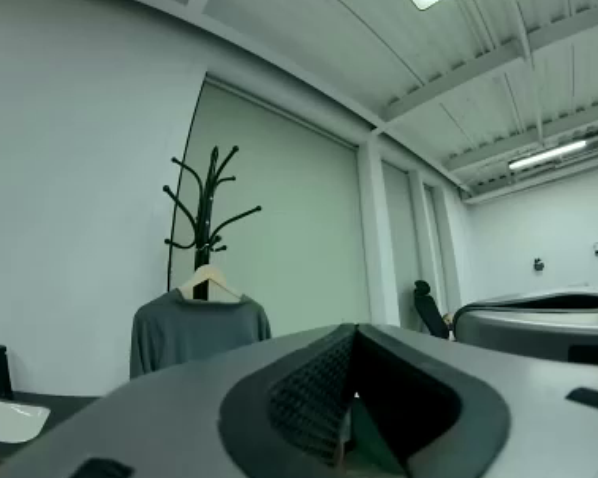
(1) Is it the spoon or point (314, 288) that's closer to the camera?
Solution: Can't see any spoon
(2) Please compare point (510, 219) and the black coat rack and say which is nearer to the camera.
Solution: black coat rack
